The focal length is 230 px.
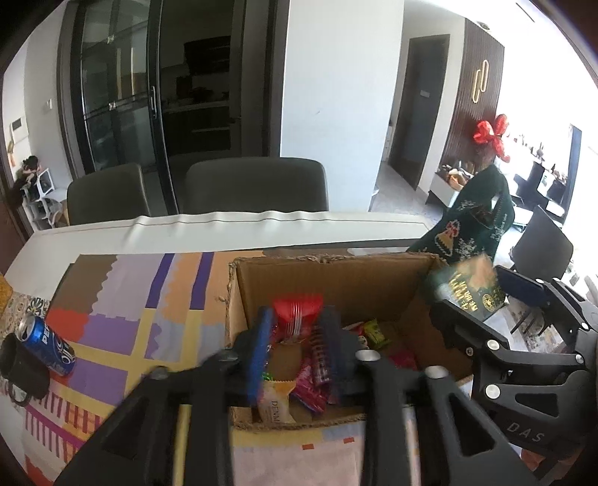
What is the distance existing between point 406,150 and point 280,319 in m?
3.58

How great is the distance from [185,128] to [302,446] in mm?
3399

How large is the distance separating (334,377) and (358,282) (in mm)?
182

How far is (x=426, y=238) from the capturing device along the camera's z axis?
342mm

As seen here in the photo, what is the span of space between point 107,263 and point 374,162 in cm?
136.7

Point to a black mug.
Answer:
(22,370)

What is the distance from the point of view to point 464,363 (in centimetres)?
17.5

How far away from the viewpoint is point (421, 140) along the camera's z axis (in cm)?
248.9

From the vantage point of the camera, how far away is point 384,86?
36.26 inches

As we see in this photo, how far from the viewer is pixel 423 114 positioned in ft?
7.73

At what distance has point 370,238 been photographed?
502 mm

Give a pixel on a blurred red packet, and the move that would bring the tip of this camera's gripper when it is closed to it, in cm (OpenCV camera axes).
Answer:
(297, 318), offset (0.1, -0.3, -1.9)

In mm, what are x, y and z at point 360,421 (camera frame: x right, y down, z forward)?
(79, 207, 221)

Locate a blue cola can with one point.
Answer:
[47, 346]

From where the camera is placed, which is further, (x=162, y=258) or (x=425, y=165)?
(x=425, y=165)

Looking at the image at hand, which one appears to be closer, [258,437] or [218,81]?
[258,437]

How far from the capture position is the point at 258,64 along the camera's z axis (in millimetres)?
945

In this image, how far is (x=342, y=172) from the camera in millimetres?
1280

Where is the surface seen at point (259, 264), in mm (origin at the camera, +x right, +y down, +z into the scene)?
(-33, 9, 209)

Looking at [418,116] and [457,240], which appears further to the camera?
[418,116]
